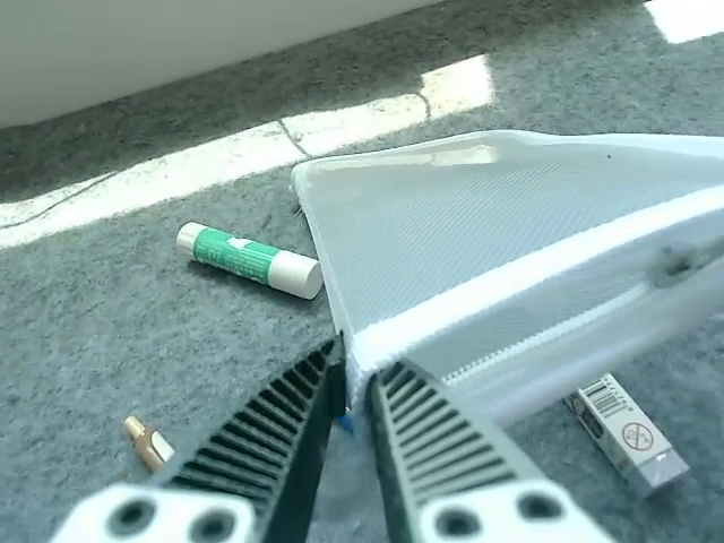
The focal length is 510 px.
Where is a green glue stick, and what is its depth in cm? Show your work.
Pixel: (290, 272)
Endpoints: (244, 276), (255, 242)
Apparent span = √((255 - 244)² + (276 - 242)²) = 36 px
True span ≈ 1.8 cm
Distance = focal length × true span / apparent span = 510 × 1.8 / 36 = 25.5 cm
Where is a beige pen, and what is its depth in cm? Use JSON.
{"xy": [152, 447], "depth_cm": 20.7}
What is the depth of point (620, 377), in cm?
21.2
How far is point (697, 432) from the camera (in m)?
0.194
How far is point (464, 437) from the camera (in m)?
0.089
